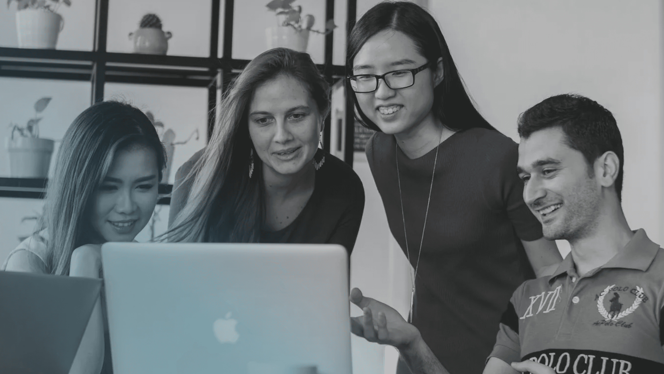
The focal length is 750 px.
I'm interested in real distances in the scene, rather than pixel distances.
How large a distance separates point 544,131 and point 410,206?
1.76 ft

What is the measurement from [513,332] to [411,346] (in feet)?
0.88

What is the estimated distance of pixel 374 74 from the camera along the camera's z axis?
1.87 meters

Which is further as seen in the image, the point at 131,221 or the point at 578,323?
the point at 131,221

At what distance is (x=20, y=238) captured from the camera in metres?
3.10

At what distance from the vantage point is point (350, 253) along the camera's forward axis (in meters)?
2.26

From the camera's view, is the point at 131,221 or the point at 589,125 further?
the point at 131,221

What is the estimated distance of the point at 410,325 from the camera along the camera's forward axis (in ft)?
4.77

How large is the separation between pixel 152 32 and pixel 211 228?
4.25ft

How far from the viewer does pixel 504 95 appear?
11.3 ft

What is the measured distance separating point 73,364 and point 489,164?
107cm

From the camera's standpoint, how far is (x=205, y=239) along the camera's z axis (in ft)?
6.60

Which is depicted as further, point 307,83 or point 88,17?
point 88,17

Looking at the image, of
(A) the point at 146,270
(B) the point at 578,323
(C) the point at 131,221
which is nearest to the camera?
(A) the point at 146,270

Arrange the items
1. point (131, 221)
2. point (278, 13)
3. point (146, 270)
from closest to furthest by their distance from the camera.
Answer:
point (146, 270)
point (131, 221)
point (278, 13)

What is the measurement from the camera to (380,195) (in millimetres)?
2287

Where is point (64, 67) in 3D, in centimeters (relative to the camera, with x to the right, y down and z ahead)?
(-109, -49, 303)

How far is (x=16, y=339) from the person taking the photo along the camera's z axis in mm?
1135

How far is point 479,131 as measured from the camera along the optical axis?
194 cm

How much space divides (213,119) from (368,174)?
0.75 metres

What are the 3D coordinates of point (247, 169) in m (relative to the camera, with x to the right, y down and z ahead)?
(-0.23, -0.05, 2.04)

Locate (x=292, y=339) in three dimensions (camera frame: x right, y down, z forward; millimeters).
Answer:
(-56, 217, 1065)

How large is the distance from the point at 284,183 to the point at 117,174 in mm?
446
